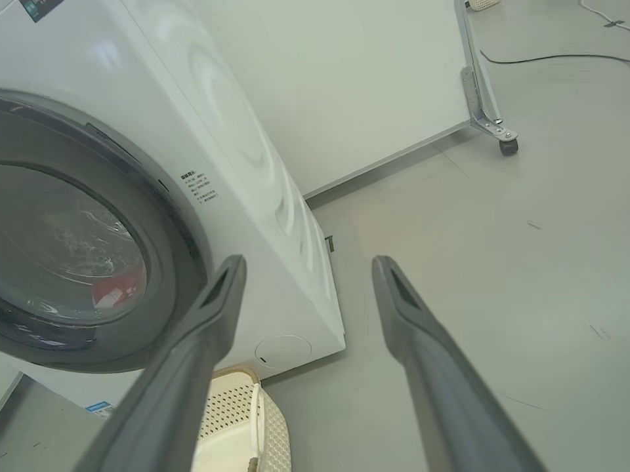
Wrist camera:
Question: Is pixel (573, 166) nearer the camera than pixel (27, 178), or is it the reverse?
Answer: Pixel (27, 178).

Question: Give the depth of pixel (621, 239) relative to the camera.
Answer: 22.9 inches.

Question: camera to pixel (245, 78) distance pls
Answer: 34.0 inches.

